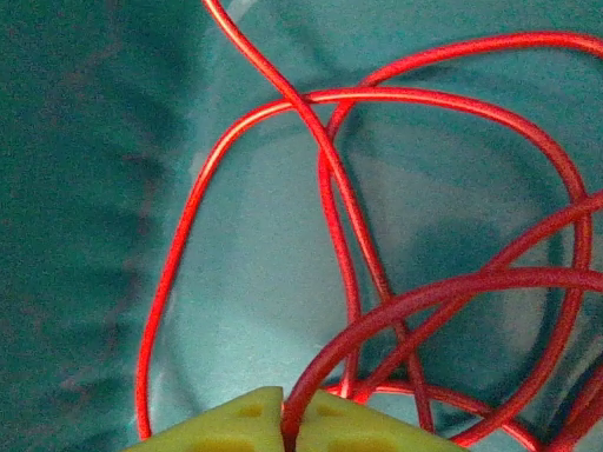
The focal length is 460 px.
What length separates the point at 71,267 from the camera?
0.107 m

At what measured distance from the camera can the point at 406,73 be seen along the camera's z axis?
0.119 metres

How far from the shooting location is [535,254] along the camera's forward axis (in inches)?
4.24

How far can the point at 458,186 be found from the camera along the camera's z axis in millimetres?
113

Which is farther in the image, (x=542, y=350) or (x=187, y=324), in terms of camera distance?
(x=187, y=324)

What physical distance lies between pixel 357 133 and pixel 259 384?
0.072 meters

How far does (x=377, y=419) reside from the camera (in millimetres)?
75

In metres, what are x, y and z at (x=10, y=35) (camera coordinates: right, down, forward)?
(-0.054, -0.035, 0.084)

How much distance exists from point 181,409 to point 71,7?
0.343 feet

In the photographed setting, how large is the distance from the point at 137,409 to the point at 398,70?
0.116m

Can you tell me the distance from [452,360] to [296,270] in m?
0.045

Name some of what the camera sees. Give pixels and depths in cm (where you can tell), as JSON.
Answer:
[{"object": "teal tub", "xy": [24, 190], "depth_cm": 9.2}, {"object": "red cable", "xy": [519, 276]}]

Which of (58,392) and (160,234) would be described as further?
(160,234)

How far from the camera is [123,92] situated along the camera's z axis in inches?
4.38

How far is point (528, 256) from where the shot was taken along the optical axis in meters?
0.108

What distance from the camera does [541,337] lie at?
0.106 meters

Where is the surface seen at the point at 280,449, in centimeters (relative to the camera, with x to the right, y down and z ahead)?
(-0.3, 3.2, 6.6)
